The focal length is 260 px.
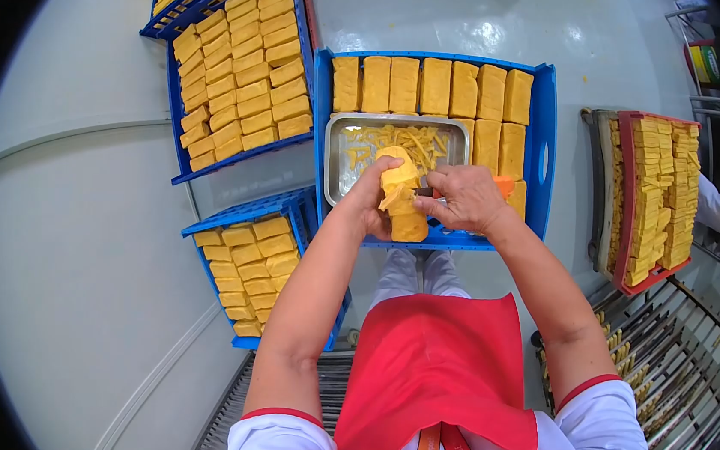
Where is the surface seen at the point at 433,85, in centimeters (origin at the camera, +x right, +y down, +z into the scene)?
(15.9, -31.5, 51.4)

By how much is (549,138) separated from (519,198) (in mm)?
169

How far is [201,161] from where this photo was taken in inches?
33.62

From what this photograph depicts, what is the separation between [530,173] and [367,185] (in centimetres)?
47.8

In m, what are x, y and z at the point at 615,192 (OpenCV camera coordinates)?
(1.057, -0.149, 0.694)

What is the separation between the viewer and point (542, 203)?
523 millimetres

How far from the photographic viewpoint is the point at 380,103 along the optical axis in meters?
0.548

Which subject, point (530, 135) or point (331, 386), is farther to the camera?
point (331, 386)

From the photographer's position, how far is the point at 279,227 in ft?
2.674

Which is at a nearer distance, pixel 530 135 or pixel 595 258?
pixel 530 135

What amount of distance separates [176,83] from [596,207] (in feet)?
6.230

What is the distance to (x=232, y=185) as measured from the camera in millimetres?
1110

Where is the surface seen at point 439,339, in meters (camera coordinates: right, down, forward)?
(0.159, 0.231, 0.480)

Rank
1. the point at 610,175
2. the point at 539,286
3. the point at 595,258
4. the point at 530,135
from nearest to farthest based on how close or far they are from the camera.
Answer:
the point at 539,286
the point at 530,135
the point at 610,175
the point at 595,258

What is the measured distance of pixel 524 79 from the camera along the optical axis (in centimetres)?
45.5

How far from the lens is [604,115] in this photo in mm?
623

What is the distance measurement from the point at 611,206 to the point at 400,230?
104.4 cm

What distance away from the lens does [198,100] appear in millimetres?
798

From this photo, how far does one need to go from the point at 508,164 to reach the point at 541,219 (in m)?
0.158

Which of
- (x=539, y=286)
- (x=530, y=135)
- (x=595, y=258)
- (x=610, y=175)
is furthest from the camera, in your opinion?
(x=595, y=258)

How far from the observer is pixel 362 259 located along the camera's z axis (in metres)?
1.138

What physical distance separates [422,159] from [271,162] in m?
0.736
